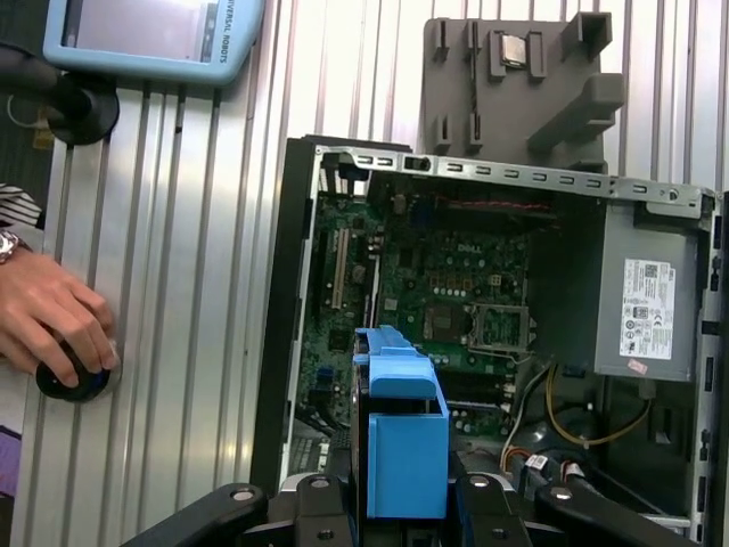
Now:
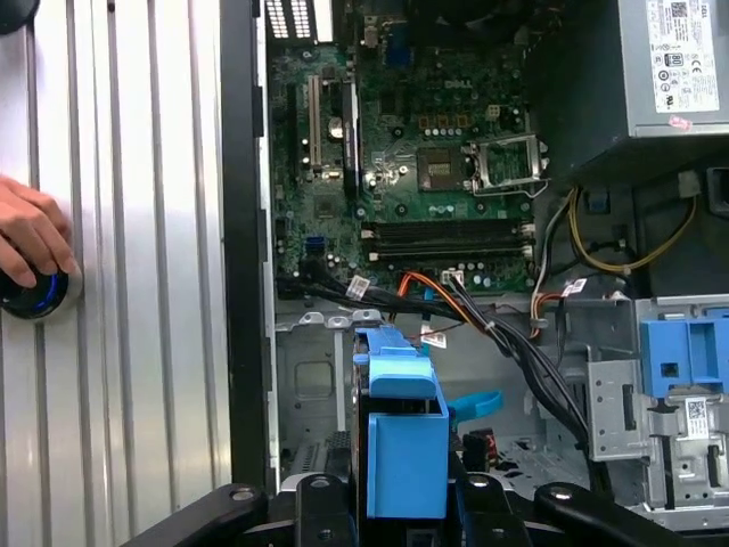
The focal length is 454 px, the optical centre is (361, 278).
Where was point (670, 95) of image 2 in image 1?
[633, 341]
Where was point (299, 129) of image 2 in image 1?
[325, 269]
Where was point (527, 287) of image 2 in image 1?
[502, 435]
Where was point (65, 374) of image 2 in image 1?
[94, 449]
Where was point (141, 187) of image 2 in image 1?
[182, 295]
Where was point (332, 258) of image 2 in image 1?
[338, 389]
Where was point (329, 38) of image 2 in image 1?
[363, 193]
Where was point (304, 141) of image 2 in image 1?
[329, 284]
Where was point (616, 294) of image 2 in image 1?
[572, 467]
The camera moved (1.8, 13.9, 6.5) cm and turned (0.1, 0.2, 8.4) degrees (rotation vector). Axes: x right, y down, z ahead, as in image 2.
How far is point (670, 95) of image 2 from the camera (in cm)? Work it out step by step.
In image 1: (633, 341)
Lens distortion: small
Without the rotation = (633, 341) rotated by (-0.1, -0.2, -8.4) degrees = (637, 301)
Parallax in y = 301 − 95 = 206 px
Pixels from centre = 301 − 278 = 23 px
Depth = (focal length × move down − pixels from centre × move ahead) ÷ parallax = (454 × 13.9 − 23 × 6.5) ÷ 206 = (6310.6 − 149.5) ÷ 206 = 6161.1 ÷ 206 = 29.9 cm
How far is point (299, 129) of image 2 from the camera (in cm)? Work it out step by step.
In image 1: (325, 269)
Lens distortion: small
Without the rotation = (325, 269) rotated by (-0.1, -0.2, -8.4) degrees = (323, 275)
Parallax in y = 275 − 129 = 146 px
Pixels from centre = 275 − 278 = -3 px
Depth = (focal length × move down − pixels from centre × move ahead) ÷ parallax = (454 × 13.9 − (-3) × 6.5) ÷ 146 = (6310.6 − (-19.5)) ÷ 146 = 6330.1 ÷ 146 = 43.4 cm
